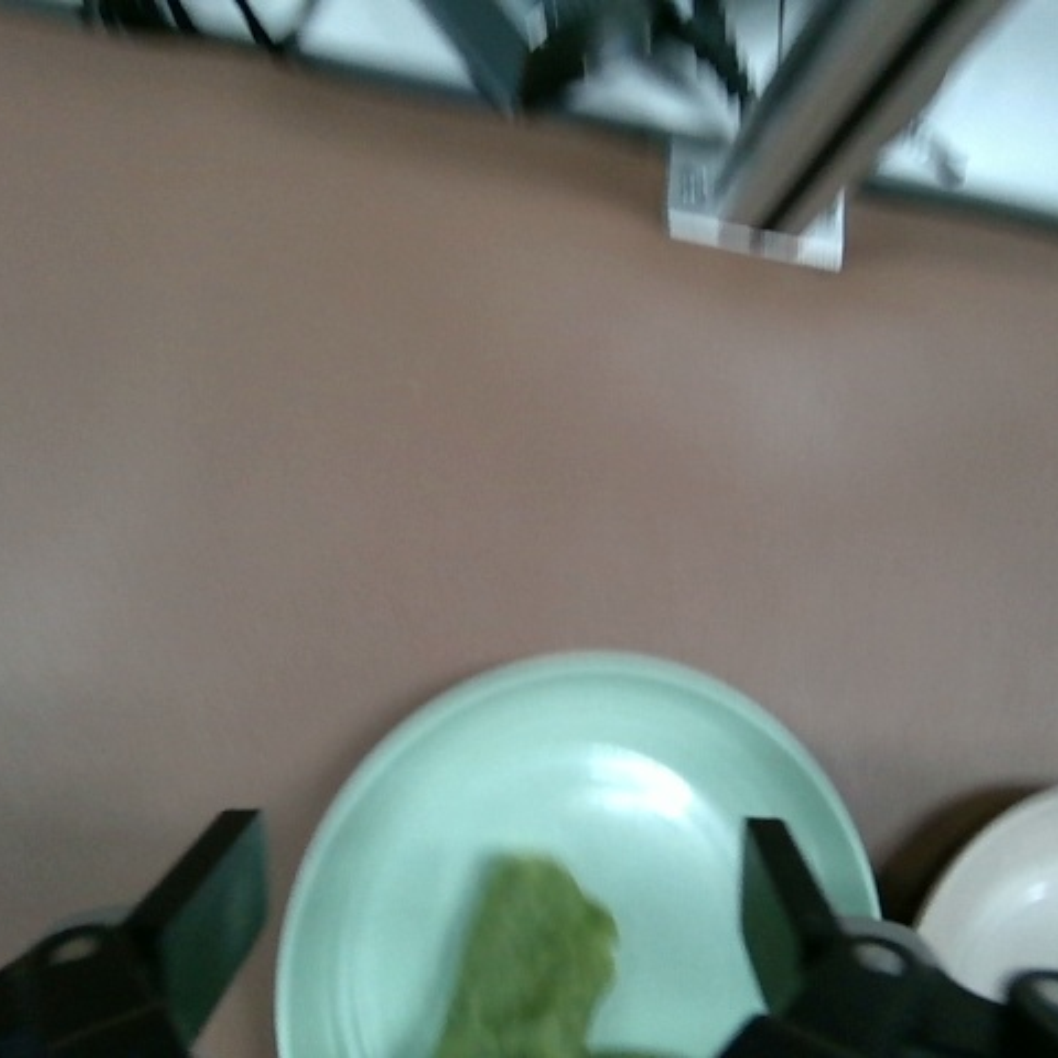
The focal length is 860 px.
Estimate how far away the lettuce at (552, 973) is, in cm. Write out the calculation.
Actual span ≈ 4.7 cm
Edges: (462, 949), (607, 989)
Apparent span = √((607 − 462)² + (989 − 949)²) = 150 px
Depth = focal length × actual span ÷ apparent span = 860 × 4.7 ÷ 150 = 26.9 cm
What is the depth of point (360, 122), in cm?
31.8
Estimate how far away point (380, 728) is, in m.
0.282
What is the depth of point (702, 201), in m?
0.338
